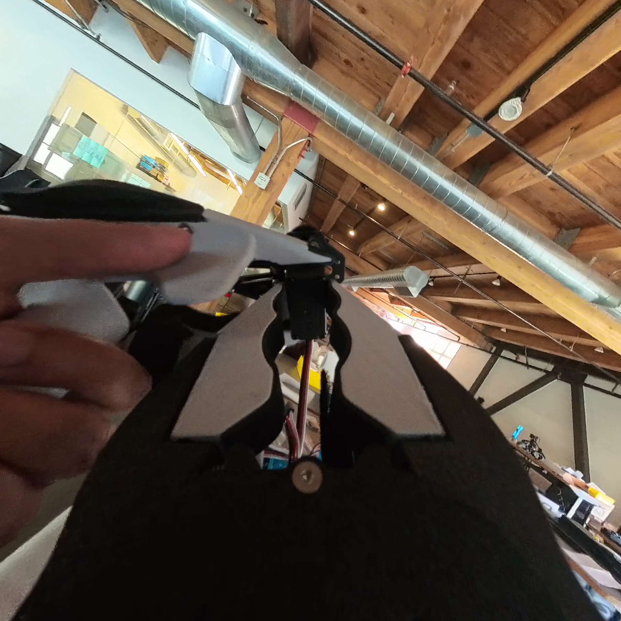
How much distance separates the camera from point (92, 353)? Write numbers in words. Answer: nine centimetres
How much distance separates the camera from point (507, 235)? Write numbers in words. Answer: two hundred fifty centimetres
How much distance separates the camera from point (436, 112)? Write numbers in words. Answer: two hundred forty-seven centimetres
How much distance separates the camera from point (450, 572)? Write numbers in words. Answer: four centimetres
How much distance separates the camera from point (528, 189)? Write numbers in words. Answer: two hundred seventy-one centimetres
